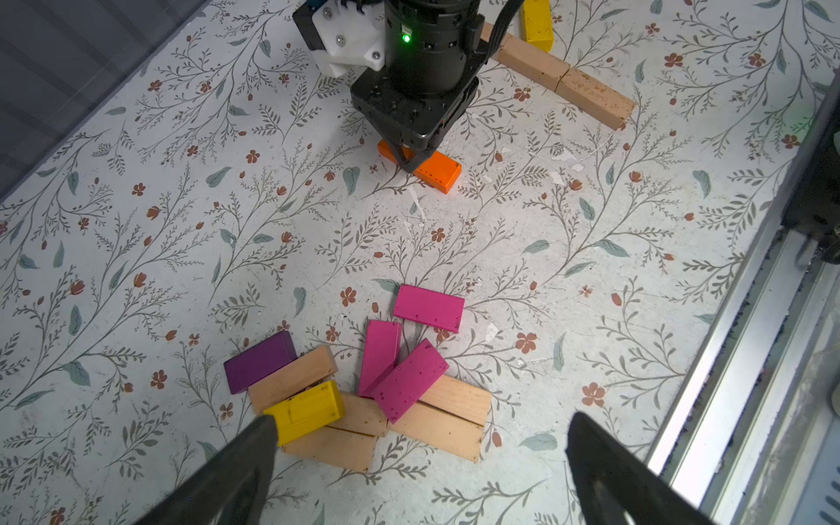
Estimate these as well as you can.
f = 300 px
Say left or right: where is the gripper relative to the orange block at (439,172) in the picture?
left
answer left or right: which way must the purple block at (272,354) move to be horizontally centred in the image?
right
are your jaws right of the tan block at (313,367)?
yes
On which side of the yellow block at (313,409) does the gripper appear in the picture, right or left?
right
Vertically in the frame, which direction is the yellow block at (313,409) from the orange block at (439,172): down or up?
down
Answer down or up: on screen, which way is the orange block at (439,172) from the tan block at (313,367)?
up
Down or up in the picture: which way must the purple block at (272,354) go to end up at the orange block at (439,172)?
up
